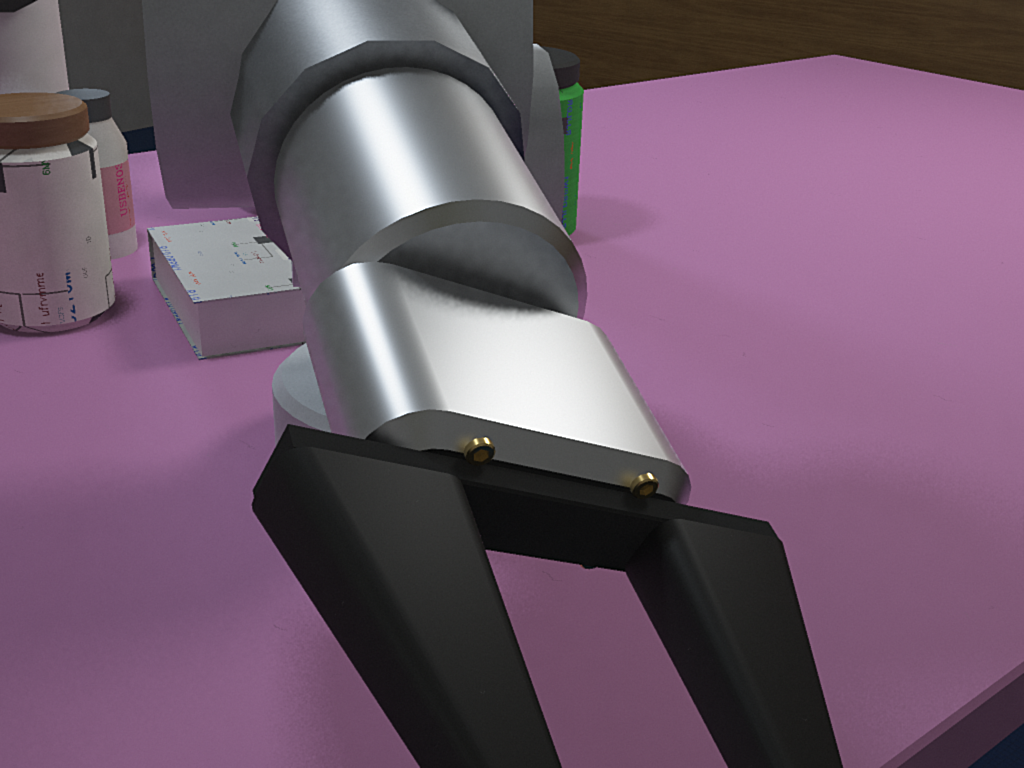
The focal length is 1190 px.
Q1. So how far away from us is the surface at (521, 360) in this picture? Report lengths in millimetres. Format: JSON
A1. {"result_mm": 214}

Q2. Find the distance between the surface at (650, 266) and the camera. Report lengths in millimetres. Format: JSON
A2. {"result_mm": 710}

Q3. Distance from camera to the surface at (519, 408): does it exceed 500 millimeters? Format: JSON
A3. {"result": false}

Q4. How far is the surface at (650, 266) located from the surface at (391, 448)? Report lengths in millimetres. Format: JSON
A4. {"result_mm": 544}

